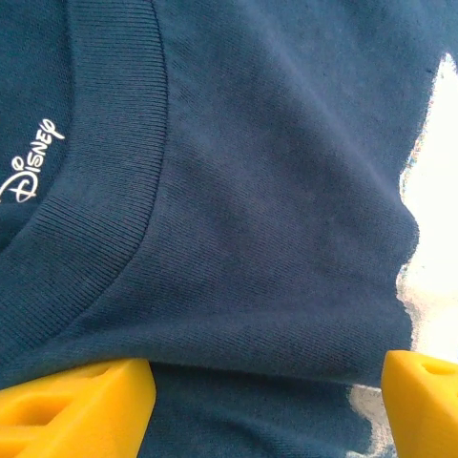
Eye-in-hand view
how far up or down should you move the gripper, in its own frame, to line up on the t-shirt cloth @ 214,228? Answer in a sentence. In the gripper's own frame, the vertical correction needed to align with the t-shirt cloth @ 214,228 is 3.3 cm up.
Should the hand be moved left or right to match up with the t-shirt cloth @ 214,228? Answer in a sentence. For alignment with the t-shirt cloth @ 214,228, the direction of travel is left.
